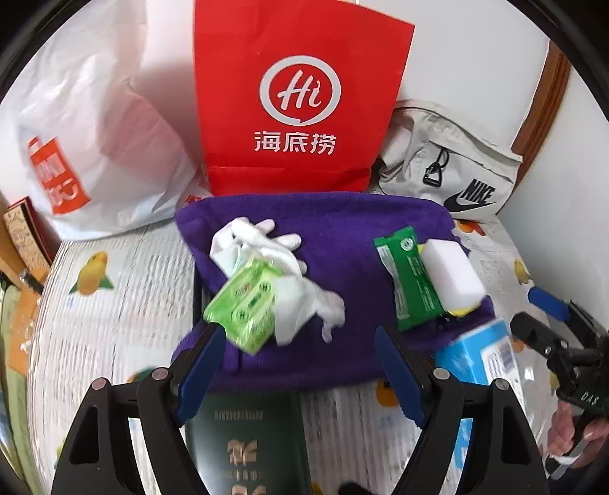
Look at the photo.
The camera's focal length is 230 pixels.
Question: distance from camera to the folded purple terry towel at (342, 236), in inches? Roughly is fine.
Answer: 11 in

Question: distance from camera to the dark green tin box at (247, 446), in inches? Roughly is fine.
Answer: 4 in

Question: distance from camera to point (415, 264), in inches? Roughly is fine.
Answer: 10 in

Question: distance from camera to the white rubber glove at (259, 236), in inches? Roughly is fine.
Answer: 8 in

